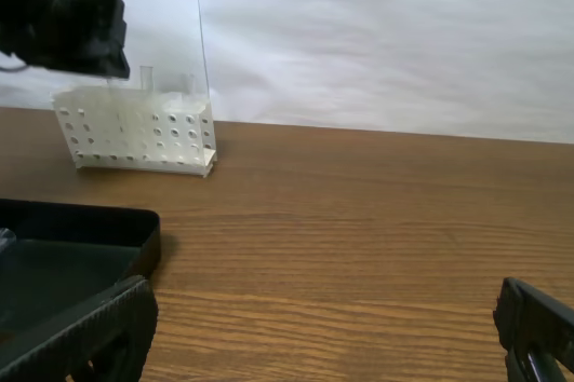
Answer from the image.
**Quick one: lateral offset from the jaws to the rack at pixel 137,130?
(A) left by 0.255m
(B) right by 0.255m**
A

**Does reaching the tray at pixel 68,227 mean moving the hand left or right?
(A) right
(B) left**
B

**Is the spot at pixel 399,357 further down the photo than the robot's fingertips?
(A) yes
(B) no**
A

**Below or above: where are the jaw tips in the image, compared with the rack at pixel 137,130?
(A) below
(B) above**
A

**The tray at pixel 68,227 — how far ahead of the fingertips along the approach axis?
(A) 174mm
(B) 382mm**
A

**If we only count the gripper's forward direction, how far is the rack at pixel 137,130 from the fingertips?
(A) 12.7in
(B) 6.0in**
A

